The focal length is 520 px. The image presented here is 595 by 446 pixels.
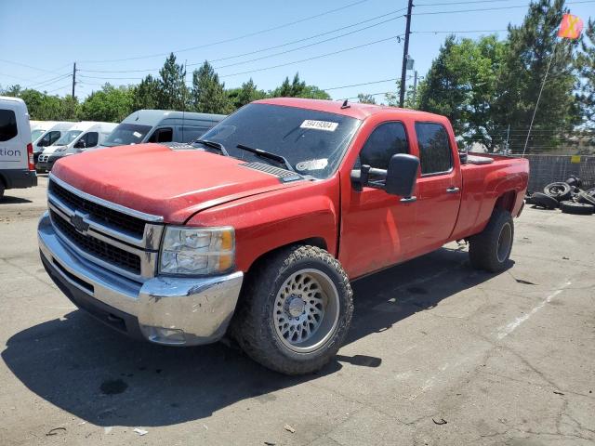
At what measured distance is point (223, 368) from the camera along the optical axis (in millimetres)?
3791

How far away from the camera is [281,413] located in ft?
10.6

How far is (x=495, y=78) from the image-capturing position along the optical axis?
139 ft

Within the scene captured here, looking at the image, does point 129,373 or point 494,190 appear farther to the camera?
point 494,190

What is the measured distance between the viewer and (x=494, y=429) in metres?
3.22

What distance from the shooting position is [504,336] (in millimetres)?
4746

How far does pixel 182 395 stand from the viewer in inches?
133

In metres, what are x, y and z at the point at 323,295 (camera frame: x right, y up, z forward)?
(0.20, -0.54, 3.89)

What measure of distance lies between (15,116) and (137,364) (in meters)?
9.97

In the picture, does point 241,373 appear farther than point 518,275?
No

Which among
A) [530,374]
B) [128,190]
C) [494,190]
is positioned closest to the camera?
[128,190]

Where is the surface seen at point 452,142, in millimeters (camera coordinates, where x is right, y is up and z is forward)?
(1675, 870, 5660)

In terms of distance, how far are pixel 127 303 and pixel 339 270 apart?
1.50 meters

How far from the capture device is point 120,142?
1382cm

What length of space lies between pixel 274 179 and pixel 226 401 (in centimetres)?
152

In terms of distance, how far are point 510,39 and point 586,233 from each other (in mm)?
34201

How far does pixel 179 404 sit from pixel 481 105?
5030 cm

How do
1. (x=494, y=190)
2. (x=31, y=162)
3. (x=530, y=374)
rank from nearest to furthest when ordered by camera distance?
(x=530, y=374), (x=494, y=190), (x=31, y=162)

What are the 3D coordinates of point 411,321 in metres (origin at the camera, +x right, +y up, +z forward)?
(1.09, -0.95, 5.00)

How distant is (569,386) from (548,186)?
549 inches

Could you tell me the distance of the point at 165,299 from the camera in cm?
301

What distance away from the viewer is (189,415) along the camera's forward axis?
3141mm

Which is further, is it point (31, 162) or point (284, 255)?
point (31, 162)
